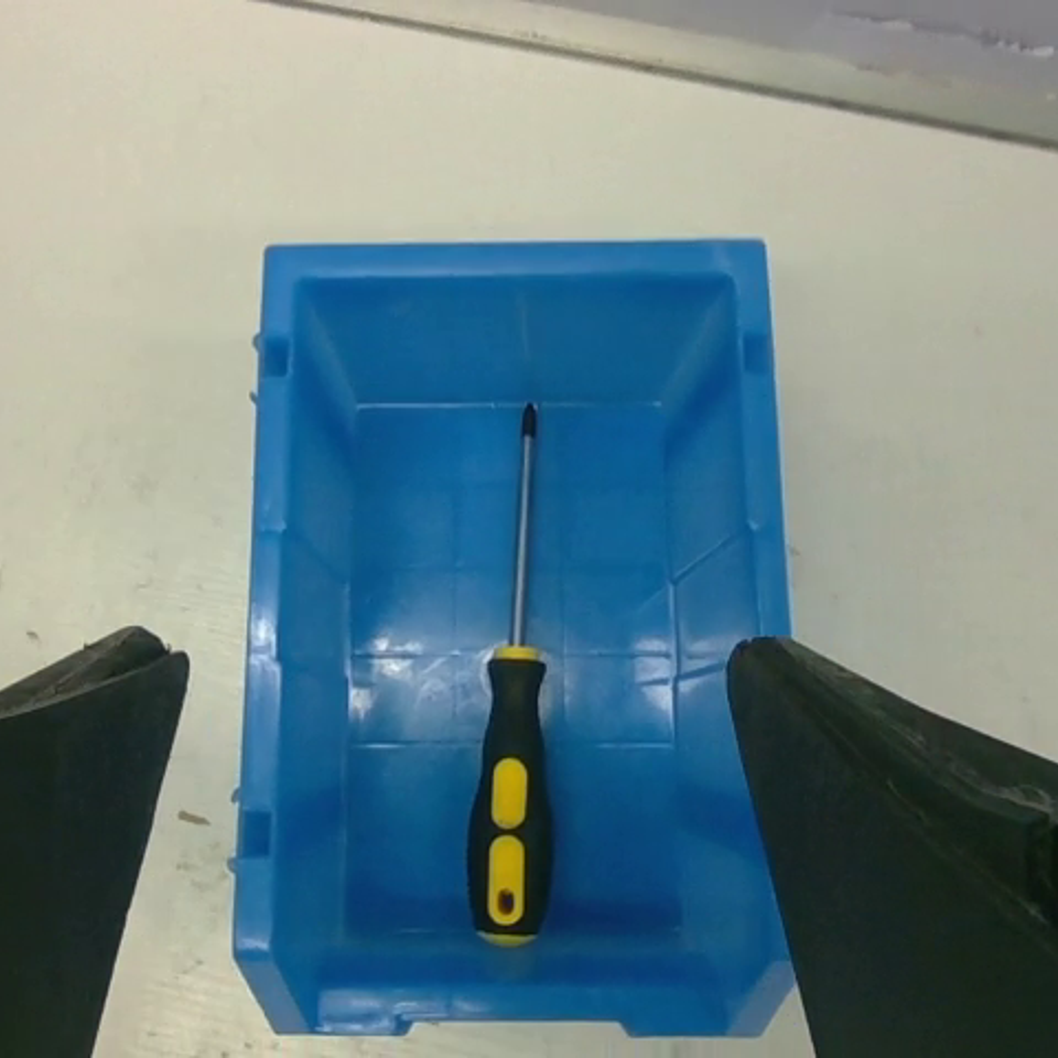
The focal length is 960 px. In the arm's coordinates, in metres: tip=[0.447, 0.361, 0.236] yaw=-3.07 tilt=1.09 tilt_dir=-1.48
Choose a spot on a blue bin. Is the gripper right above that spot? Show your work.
Blue bin: at (419, 336)
Where the gripper would land: (474, 701)
Offset right in the image ~ -0.018 m
Offset up in the image ~ 0.120 m
Image right, in the arm's axes = (cos(yaw), sin(yaw)) = (cos(-3.07), sin(-3.07)) = (-0.997, -0.072)
Image up, in the arm's axes = (-sin(yaw), cos(yaw)) = (0.072, -0.997)
Move = offset right * image right + offset up * image up = -0.018 * (-0.997, -0.072) + 0.120 * (0.072, -0.997) = (0.027, -0.118) m
Target = tip + move = (0.447, 0.361) + (0.027, -0.118) = (0.474, 0.243) m
Length of the move = sqrt(0.027**2 + (-0.118)**2) = 0.121 m
Lined up (within 0.02 m)? 0.121 >= 0.02, so no
